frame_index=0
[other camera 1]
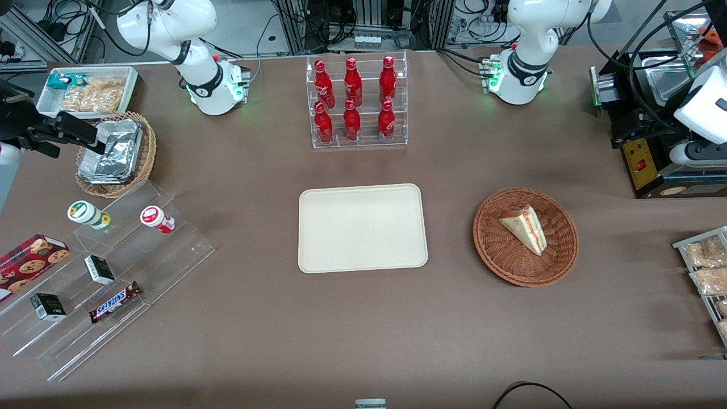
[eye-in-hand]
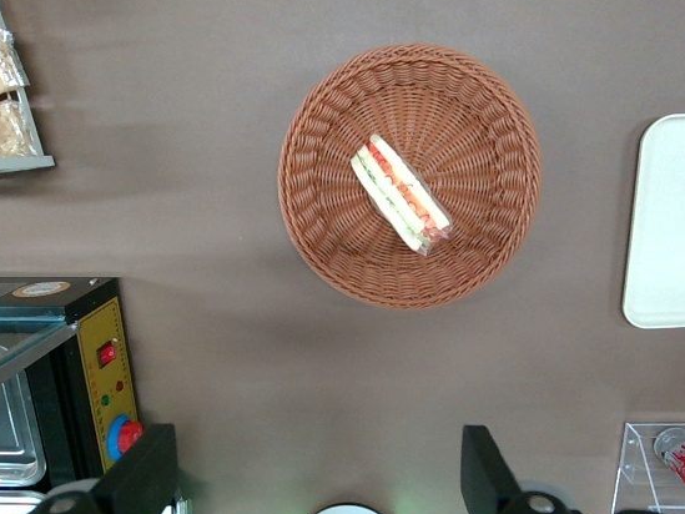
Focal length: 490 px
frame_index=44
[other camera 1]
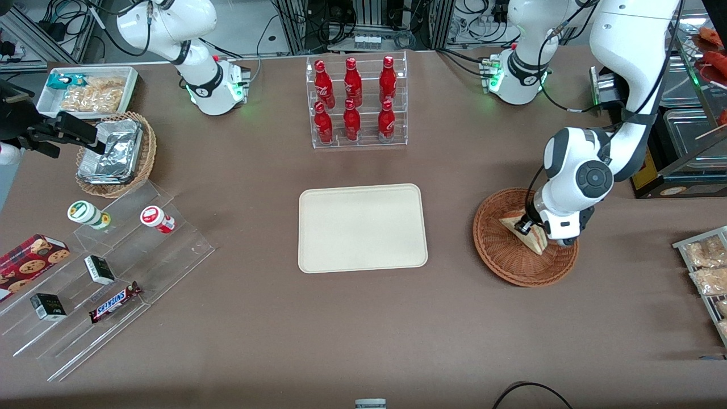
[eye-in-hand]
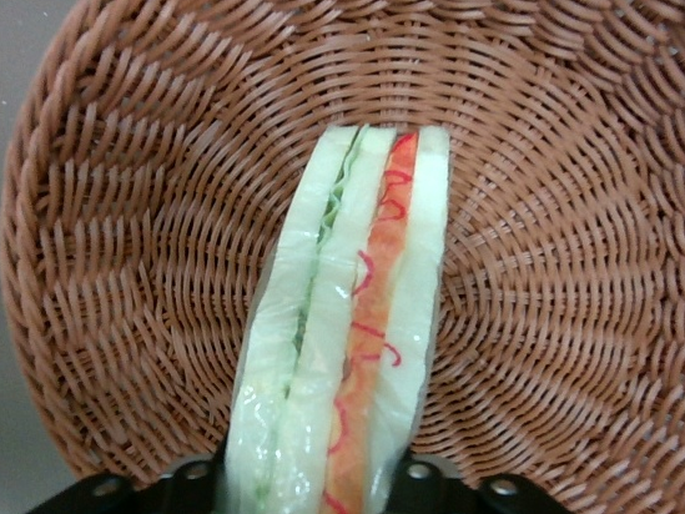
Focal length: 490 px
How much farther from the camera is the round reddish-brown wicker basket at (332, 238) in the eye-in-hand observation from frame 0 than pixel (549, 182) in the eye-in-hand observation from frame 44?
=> 0.418 meters
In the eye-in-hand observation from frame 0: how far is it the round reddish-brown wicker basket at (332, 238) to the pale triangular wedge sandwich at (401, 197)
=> around 0.126 meters
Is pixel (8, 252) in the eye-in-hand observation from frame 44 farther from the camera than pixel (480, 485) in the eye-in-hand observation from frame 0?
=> yep
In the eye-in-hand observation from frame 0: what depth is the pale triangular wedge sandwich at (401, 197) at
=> around 0.513 meters
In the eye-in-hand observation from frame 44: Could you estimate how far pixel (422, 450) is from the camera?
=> around 0.219 meters
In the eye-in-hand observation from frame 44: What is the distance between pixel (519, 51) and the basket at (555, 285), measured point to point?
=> around 0.092 meters
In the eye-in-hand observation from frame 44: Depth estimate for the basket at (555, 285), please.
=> around 0.195 meters
